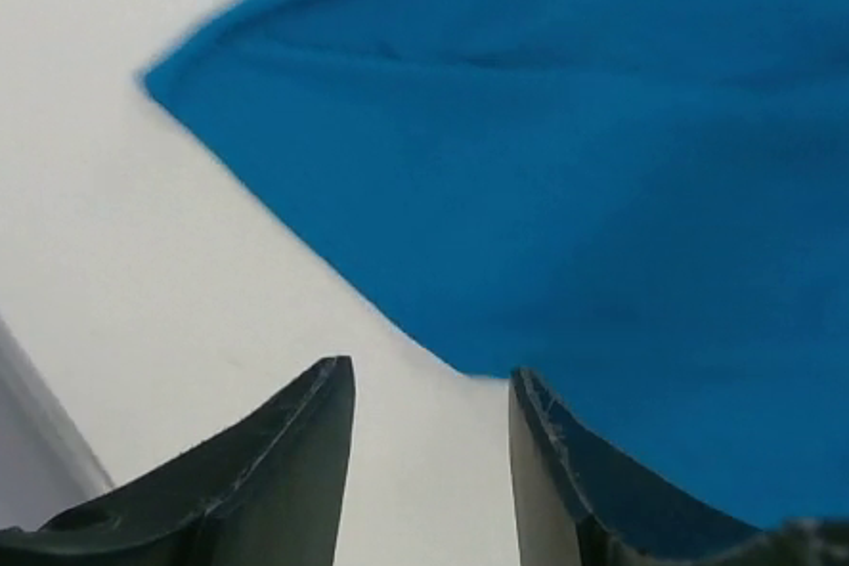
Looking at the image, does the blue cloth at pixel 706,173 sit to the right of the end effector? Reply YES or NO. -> YES
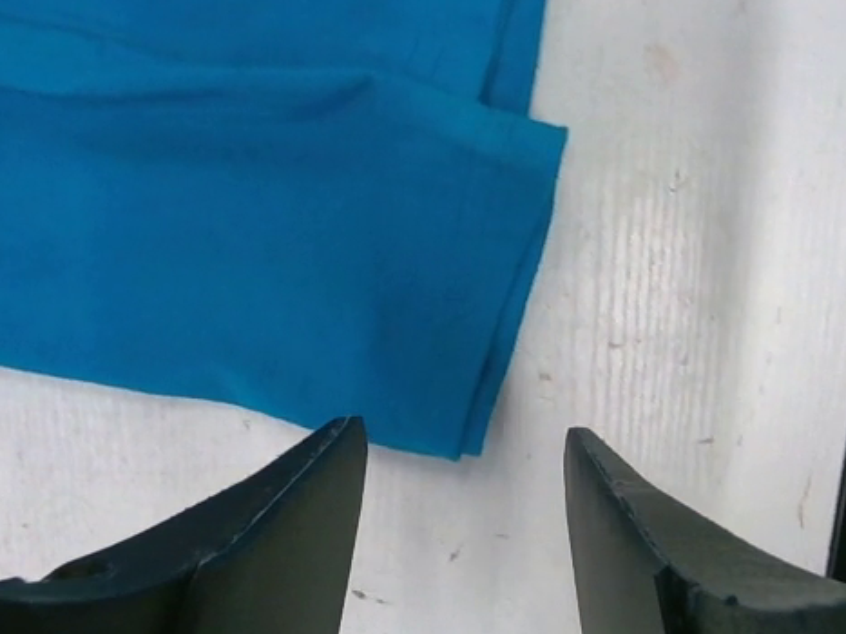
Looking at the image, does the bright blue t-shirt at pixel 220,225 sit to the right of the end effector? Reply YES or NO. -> NO
